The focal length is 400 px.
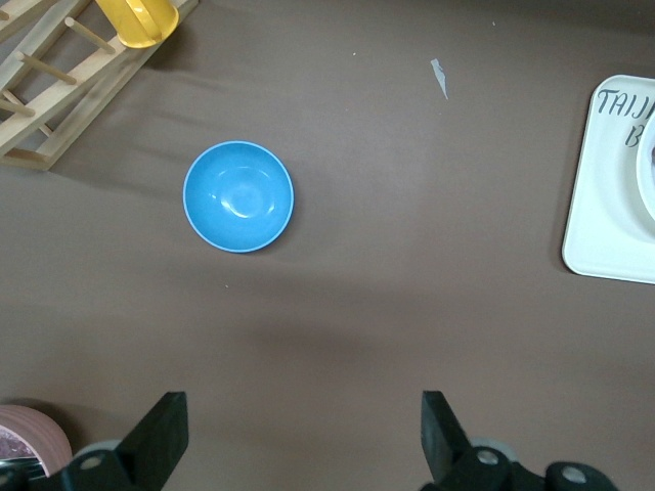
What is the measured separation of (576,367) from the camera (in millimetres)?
557

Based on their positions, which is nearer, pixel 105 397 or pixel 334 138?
pixel 334 138

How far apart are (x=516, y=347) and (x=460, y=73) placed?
382 millimetres

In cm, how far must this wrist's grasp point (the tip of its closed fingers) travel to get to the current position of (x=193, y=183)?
38.3

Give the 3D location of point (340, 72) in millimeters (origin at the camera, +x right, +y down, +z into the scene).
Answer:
(12, -232, 515)

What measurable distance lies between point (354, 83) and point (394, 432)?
487 mm

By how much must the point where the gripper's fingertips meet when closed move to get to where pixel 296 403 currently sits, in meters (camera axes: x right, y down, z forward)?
(-0.039, 0.157, 0.399)

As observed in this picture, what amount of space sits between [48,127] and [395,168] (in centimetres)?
45.3

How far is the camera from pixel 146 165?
1.729 ft

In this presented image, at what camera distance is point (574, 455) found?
569 mm

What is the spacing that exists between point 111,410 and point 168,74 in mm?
475

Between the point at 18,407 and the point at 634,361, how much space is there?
33.60 inches

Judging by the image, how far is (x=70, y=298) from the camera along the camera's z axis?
0.546 metres

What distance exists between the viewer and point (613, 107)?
51.9 centimetres

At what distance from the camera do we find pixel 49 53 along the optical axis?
506 millimetres

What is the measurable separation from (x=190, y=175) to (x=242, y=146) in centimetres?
7.1

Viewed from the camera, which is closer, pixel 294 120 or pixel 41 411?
pixel 294 120

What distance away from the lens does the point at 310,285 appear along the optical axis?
546 mm

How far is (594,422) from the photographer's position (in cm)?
56.4

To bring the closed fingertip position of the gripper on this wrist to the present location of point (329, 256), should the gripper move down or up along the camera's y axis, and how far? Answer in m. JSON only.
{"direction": "up", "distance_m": 0.054}

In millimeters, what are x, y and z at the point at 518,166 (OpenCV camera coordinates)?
(252, -112, 529)

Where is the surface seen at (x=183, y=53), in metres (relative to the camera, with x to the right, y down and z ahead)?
(-0.191, -0.255, 0.512)

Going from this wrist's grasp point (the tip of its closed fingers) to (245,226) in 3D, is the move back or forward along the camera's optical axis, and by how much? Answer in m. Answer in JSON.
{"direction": "forward", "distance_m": 0.357}

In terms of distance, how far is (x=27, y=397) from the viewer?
1.842 ft
